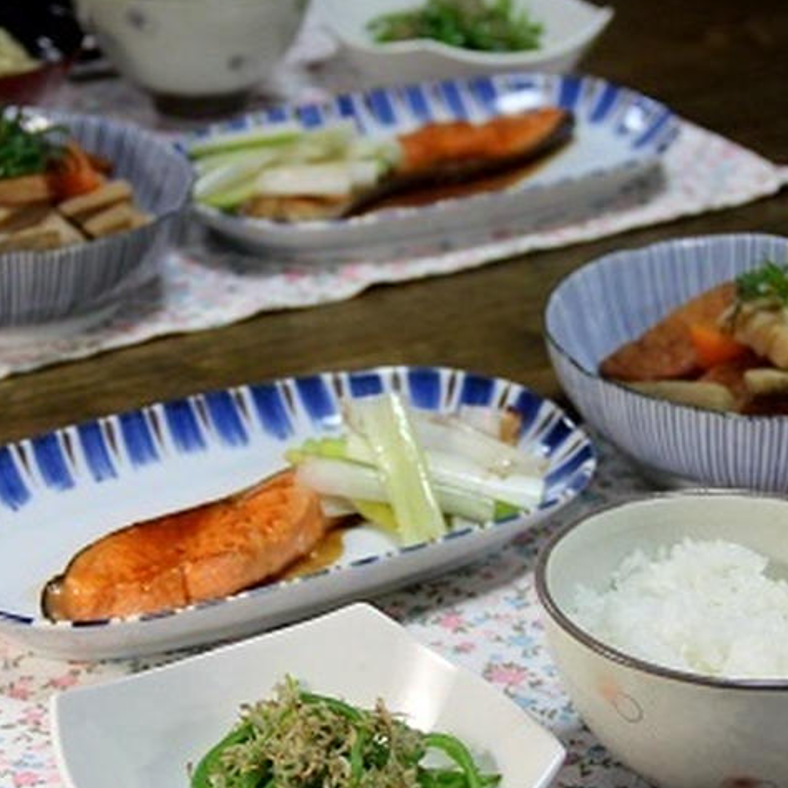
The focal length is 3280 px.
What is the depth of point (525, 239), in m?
1.34
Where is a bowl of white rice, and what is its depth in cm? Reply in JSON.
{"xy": [739, 641], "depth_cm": 91.9}
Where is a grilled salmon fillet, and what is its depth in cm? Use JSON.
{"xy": [437, 163], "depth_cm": 135.9}
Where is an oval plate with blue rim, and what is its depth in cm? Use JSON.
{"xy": [478, 216], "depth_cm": 133.6}
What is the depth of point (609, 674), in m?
0.90
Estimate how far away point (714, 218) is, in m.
1.36
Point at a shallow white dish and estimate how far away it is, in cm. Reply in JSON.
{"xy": [206, 704], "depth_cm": 94.4}
